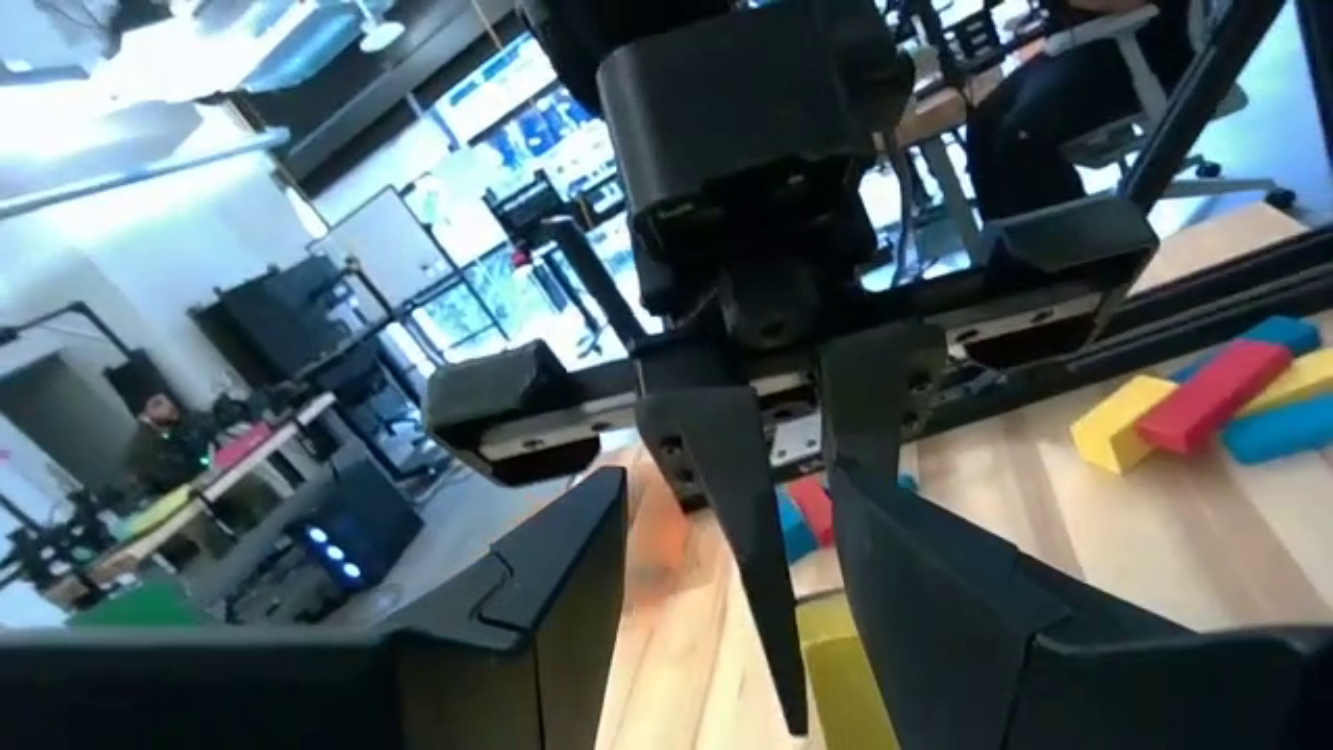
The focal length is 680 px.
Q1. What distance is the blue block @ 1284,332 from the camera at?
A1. ~0.420 meters

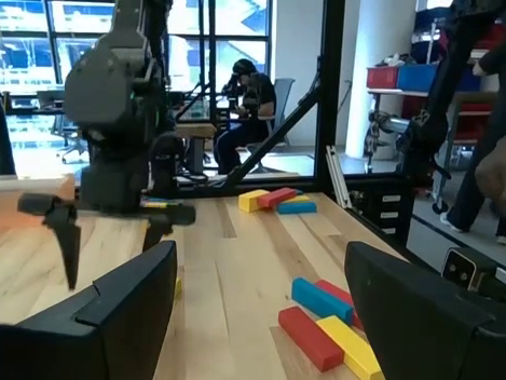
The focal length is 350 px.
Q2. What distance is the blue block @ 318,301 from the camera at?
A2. ~0.377 meters

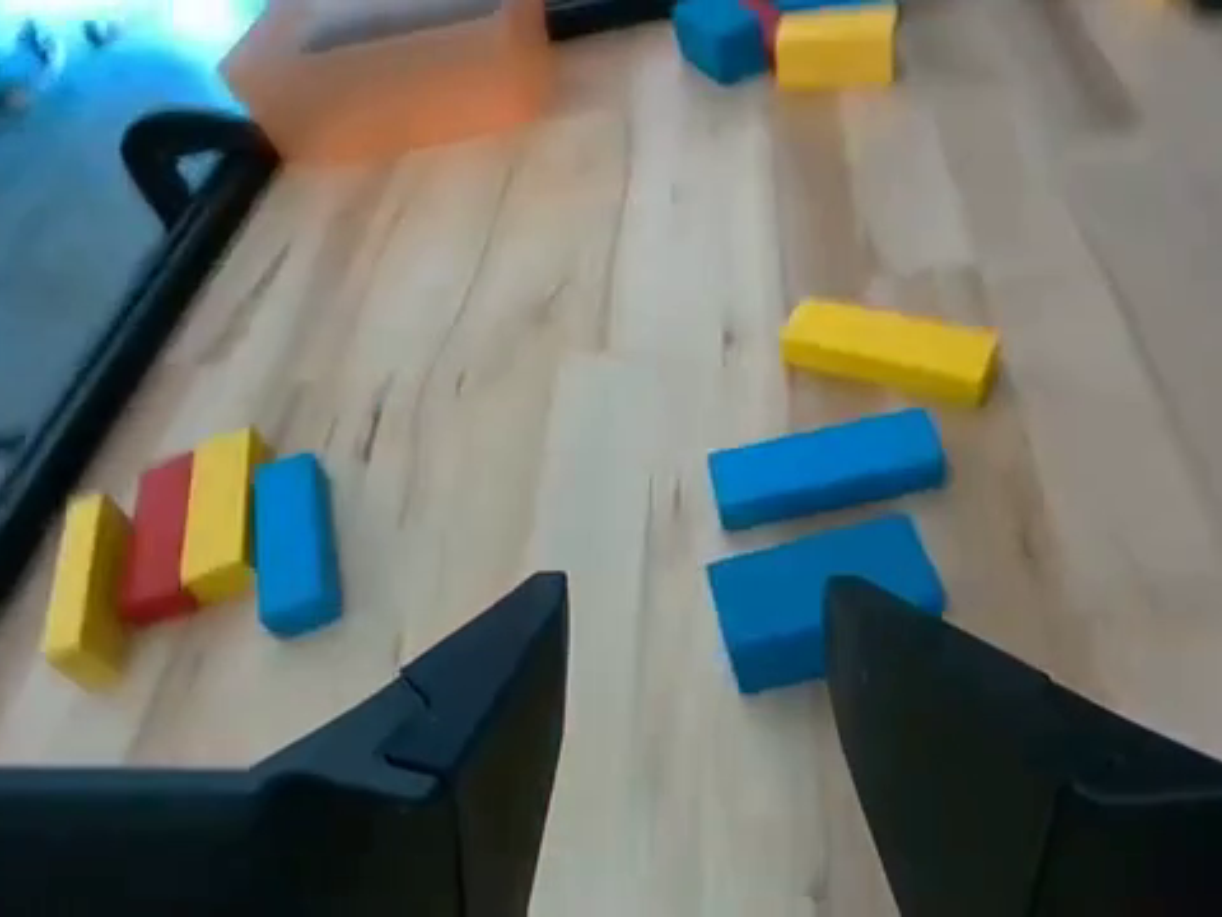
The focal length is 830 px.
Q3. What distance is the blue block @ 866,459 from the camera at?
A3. ~0.271 meters

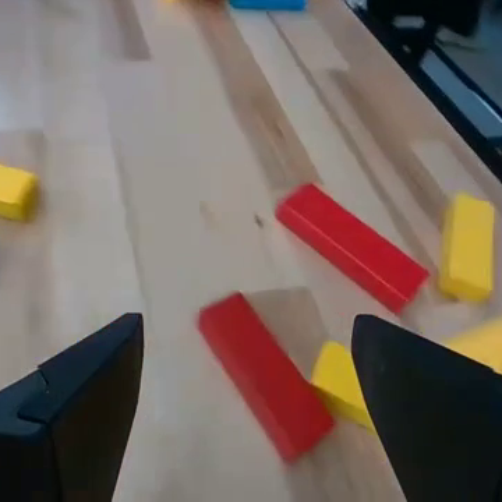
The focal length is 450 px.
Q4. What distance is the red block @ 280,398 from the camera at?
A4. ~0.194 meters

